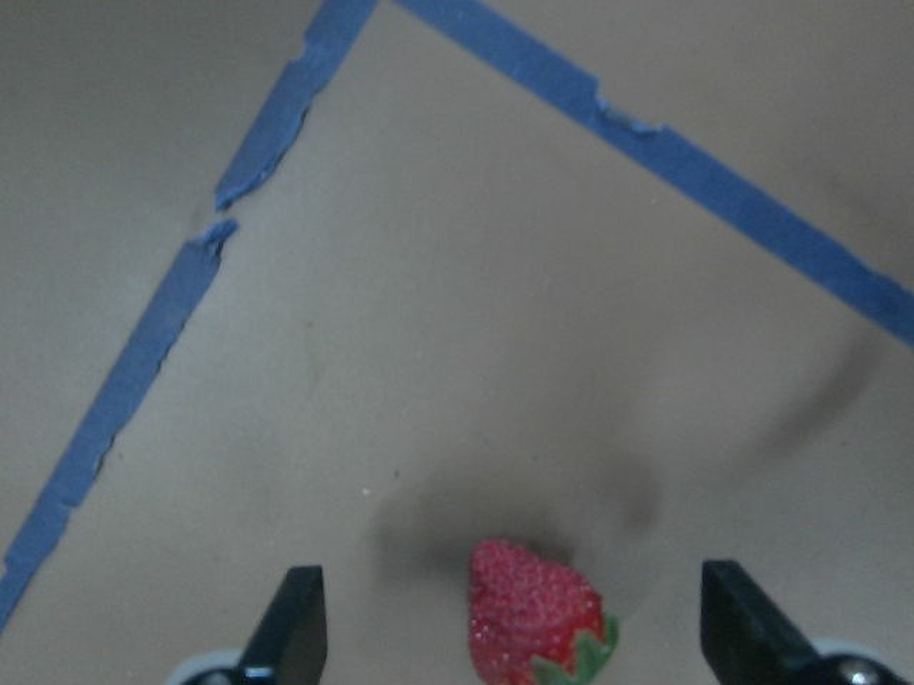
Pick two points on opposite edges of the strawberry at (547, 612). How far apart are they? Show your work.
Actual span: about 2.8 cm
Endpoints: (471, 612), (601, 612)
Span in the image = 601 - 471 = 130 px
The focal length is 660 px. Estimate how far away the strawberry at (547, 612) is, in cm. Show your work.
Distance from the camera = focal length * actual span / span in the image = 660 * 2.8 / 130 = 14.2 cm
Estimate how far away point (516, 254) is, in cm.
15.0
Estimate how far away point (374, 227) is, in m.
0.151
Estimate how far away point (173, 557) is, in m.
0.168
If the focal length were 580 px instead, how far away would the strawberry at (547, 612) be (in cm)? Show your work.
Distance from the camera = focal length * actual span / span in the image = 580 * 2.8 / 130 = 12.5 cm
